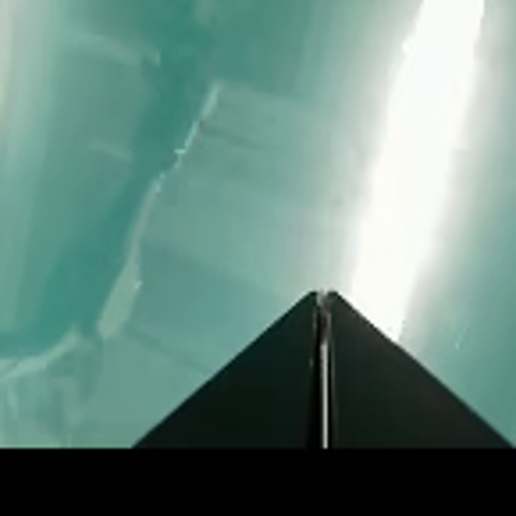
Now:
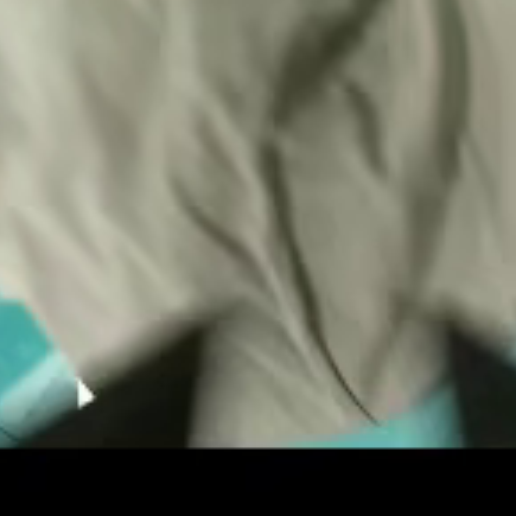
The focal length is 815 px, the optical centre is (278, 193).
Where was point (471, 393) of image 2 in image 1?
on the gripper
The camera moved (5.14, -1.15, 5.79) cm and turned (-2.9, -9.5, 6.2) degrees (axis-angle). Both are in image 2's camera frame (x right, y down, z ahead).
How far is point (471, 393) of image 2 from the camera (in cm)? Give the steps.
In image 1: it moves with the camera, so can't triangulate
Depth by eye ≈ 12.7 cm
